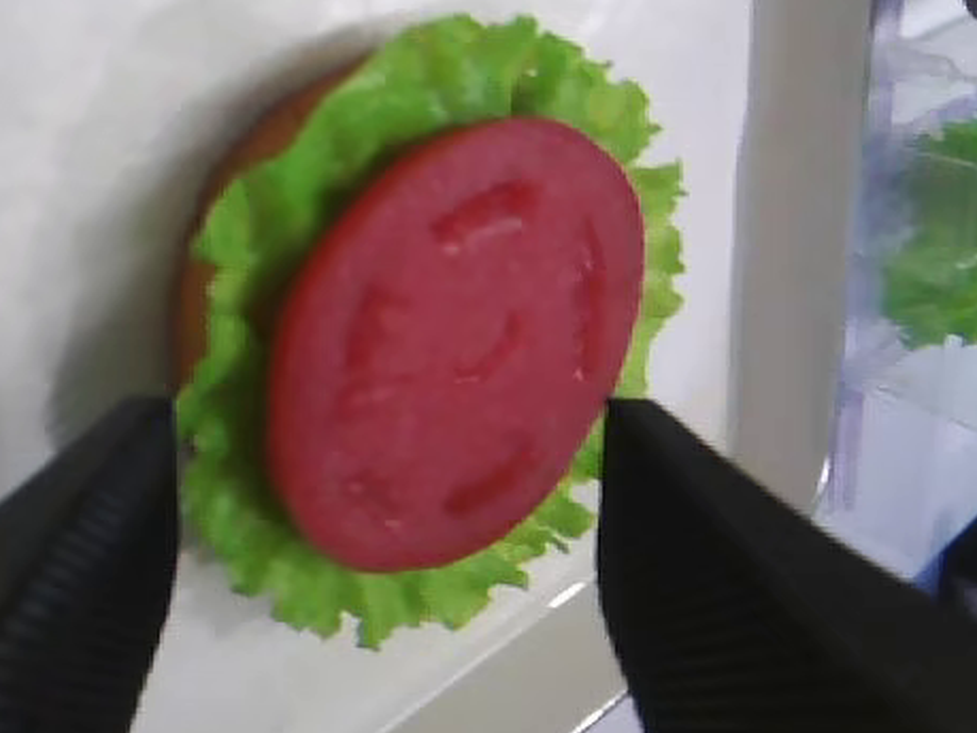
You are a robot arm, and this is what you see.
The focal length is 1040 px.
Tell me the end-effector-frame translation to the lettuce leaf located at (x=269, y=476). Answer in cm. Answer in JSON. Use signs: + is right and down and forward.

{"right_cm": -2.0, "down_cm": 2.8, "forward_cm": 4.0}

Check whether the end effector's approach axis comes within 3 centimeters of the red tomato slice located at (x=450, y=333). Answer in JSON.

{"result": true}

How far does the hand need to go straight ahead to be even with the red tomato slice located at (x=450, y=333)? Answer in cm. Answer in JSON.

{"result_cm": 5.3}

